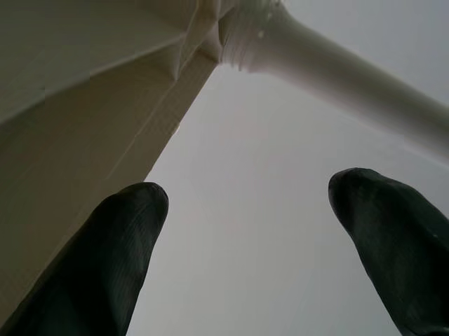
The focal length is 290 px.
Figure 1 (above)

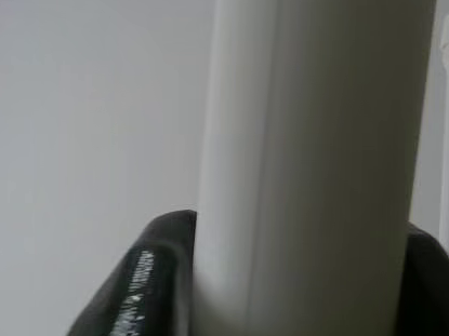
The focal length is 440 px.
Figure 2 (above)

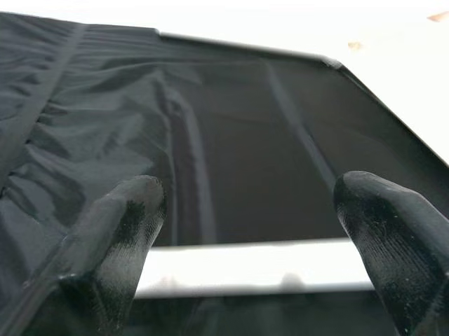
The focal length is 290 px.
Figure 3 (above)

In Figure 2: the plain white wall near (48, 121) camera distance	32.8 inches
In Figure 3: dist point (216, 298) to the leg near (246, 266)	1.3 inches
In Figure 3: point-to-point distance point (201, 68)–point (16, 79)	10.5 inches
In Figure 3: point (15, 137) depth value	12.0 inches
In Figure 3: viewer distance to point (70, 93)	15.0 inches
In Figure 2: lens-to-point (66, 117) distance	32.1 inches
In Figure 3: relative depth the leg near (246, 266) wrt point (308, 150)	-4.8 inches
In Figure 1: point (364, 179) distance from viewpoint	3.3 inches
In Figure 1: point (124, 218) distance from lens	2.7 inches
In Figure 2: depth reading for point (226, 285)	2.5 inches
